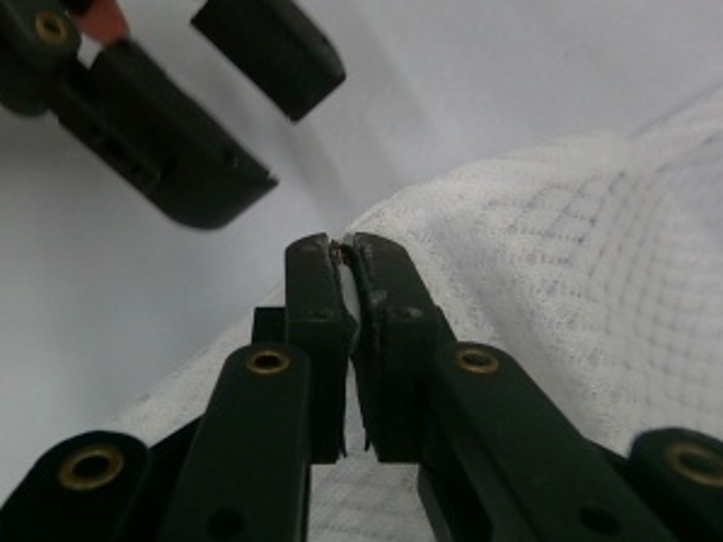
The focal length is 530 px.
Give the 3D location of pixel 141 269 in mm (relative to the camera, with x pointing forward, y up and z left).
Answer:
(168, 0, 73)

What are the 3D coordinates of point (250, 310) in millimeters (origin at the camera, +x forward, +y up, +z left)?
(156, -12, 34)

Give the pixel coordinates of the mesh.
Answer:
(632, 291)

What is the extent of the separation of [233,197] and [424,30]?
0.407 ft

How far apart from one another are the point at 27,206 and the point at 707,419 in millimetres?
222

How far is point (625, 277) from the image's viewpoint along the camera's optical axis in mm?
138

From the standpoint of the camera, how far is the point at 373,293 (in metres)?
0.080

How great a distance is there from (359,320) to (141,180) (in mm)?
55

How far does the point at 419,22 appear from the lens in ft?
0.646

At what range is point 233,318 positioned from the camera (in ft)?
0.513

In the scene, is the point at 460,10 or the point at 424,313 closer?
the point at 424,313

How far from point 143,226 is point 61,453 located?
13.4 cm

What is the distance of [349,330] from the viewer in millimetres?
78

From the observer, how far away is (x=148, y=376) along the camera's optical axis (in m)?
0.152

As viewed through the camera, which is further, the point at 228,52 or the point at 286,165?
the point at 286,165

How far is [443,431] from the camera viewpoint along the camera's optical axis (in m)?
0.071

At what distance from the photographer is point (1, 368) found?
0.160m

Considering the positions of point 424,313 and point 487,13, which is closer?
point 424,313
